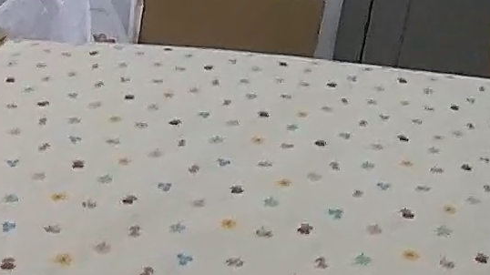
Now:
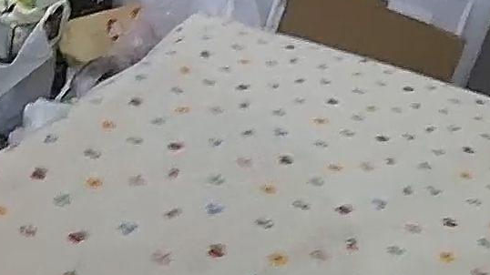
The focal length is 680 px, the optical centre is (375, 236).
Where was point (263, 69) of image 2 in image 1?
[65, 81]
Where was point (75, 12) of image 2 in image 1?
out of view
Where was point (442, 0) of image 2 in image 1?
out of view
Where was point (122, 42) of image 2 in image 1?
out of view
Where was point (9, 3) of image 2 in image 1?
out of view
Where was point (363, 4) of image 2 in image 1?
out of view
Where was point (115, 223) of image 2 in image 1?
out of view
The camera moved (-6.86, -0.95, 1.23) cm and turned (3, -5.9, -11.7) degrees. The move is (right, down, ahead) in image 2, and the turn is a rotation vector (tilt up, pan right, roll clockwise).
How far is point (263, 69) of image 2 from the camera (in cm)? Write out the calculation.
Same point in image 1: (65, 81)
Lens distortion: too large to triangulate
Estimated depth ≈ 42.6 cm
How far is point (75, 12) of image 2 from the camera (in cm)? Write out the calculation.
Same point in image 1: out of view, so can't triangulate
Estimated depth ≈ 155.6 cm
